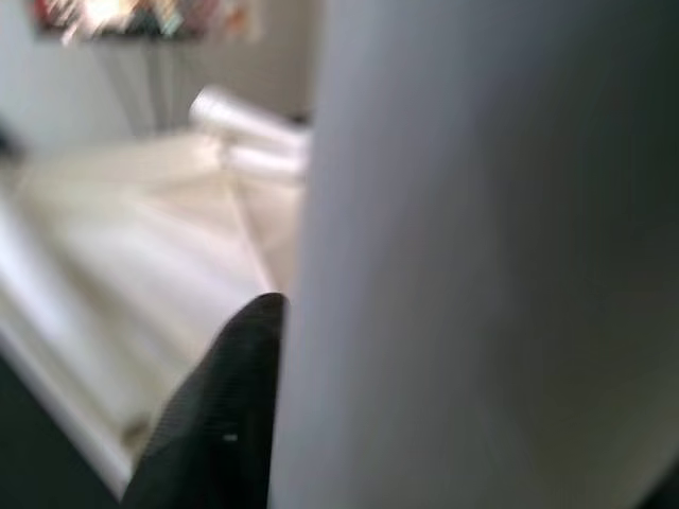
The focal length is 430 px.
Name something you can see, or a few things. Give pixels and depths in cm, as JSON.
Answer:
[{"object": "leg", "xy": [476, 264], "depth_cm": 3.9}]

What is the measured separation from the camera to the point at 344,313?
0.04m

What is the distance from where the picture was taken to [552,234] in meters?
0.04

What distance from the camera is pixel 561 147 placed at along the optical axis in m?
0.04

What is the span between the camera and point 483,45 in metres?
0.04

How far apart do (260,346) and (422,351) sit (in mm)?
29

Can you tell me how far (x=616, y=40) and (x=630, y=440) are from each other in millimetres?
37

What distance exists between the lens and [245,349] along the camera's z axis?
6.5cm

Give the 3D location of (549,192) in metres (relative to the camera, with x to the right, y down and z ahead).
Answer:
(0.018, -0.005, 0.036)

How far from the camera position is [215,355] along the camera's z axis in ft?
0.22

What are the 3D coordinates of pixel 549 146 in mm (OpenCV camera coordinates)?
(18, -9, 36)

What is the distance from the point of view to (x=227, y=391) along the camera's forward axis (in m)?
0.06

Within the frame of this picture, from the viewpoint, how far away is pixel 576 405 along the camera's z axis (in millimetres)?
44

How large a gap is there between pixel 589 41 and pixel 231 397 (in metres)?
0.06
